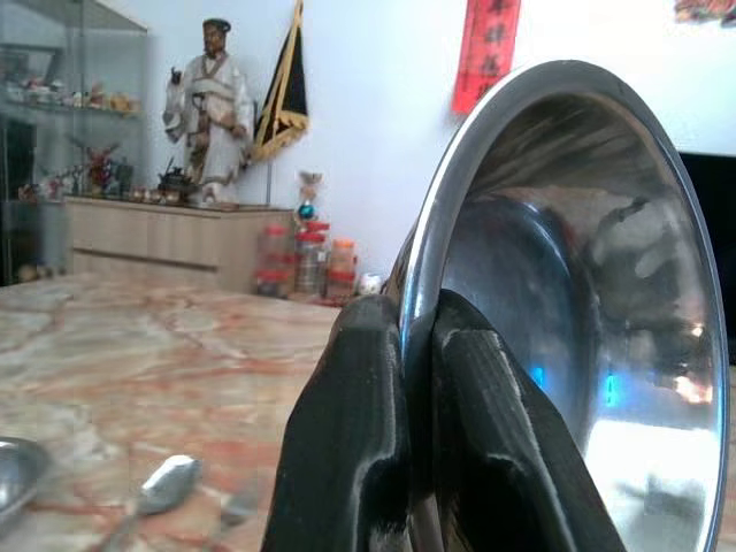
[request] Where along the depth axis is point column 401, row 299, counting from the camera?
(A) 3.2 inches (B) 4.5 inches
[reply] (A)
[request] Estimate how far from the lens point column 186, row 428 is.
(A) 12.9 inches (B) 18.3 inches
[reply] (B)
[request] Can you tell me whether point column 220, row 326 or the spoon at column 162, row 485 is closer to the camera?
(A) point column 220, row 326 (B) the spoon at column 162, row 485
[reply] (B)
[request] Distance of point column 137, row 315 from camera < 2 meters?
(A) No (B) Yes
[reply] (B)
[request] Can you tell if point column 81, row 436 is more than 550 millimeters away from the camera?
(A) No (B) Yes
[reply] (A)
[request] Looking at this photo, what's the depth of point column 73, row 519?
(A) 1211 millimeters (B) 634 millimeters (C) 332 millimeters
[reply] (C)
